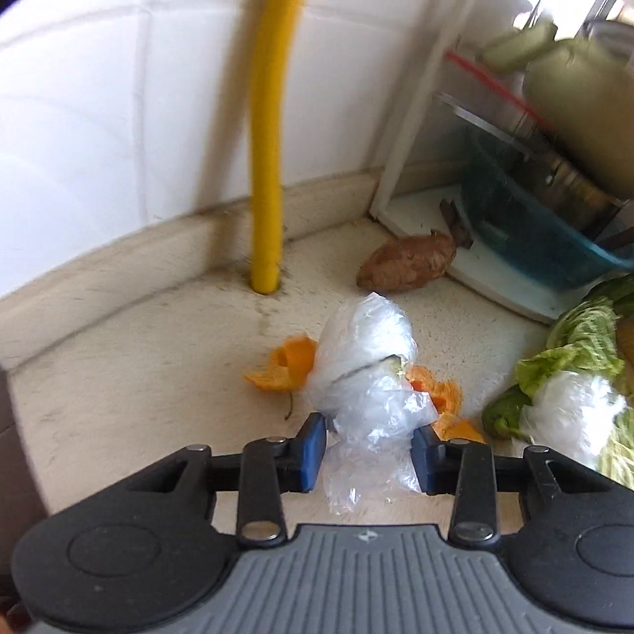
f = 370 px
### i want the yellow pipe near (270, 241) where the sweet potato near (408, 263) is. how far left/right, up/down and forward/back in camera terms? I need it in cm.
Right 8.9 cm, then down 0.6 cm, then forward 4.5 cm.

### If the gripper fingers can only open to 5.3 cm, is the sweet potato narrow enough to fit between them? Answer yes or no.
Yes.

